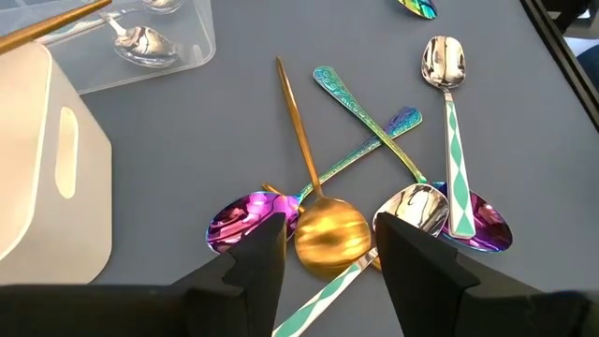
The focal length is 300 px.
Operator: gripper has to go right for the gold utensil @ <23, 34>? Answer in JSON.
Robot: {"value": false}
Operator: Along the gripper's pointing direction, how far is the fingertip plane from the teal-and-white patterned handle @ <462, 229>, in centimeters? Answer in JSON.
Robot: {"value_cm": 8.0}
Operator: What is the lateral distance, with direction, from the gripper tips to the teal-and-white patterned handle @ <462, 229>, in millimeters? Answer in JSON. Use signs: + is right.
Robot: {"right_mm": 97}
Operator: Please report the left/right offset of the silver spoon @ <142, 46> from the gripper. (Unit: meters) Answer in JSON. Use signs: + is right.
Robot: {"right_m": -0.147}
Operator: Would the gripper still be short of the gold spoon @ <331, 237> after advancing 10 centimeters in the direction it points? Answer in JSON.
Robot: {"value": false}
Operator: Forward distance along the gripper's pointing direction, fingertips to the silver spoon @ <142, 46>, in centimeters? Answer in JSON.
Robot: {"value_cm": 18.2}
